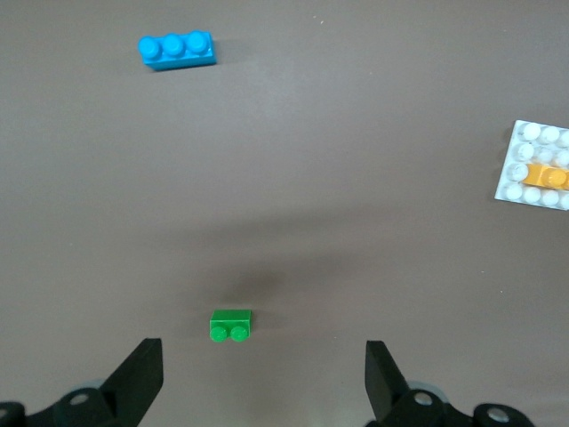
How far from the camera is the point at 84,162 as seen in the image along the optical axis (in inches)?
20.33

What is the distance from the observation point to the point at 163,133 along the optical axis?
1.687ft

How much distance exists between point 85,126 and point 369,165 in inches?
16.98

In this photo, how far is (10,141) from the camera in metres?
0.51

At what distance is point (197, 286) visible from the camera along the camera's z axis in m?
0.56

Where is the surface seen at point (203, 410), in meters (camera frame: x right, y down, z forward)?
(-0.151, 0.347, 0.614)

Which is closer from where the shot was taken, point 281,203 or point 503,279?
point 281,203

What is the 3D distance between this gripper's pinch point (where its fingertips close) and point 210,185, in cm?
40.0

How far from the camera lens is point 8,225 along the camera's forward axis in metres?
0.53

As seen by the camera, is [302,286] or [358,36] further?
[302,286]

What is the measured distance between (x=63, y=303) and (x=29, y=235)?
12.2cm

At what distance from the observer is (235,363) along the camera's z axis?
59.7 centimetres

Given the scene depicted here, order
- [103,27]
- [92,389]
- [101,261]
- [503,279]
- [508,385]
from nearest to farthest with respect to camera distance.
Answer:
[92,389] < [103,27] < [101,261] < [503,279] < [508,385]

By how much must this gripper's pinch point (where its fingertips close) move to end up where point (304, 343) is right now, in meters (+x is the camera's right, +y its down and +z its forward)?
(0.040, 0.157, 0.432)

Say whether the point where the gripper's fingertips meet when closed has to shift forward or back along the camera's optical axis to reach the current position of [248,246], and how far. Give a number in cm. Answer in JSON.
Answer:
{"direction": "forward", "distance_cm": 39.1}

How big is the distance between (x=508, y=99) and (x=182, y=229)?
0.55 meters

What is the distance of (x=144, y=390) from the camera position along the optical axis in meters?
0.13

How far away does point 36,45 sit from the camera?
1.579 feet

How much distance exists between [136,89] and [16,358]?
489 mm

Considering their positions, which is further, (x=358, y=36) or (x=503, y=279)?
(x=503, y=279)

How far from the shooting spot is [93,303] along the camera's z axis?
1.844 feet

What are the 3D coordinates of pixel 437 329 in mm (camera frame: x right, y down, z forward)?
(265, 198, 604)

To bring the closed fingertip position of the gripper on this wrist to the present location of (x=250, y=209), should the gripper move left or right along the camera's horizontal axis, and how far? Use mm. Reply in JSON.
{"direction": "left", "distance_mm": 48}

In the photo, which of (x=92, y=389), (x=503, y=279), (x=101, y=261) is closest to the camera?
(x=92, y=389)

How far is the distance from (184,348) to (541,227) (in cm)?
64.0

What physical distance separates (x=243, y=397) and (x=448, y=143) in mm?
554

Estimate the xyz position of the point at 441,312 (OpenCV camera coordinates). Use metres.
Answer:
(0.269, 0.166, 0.597)
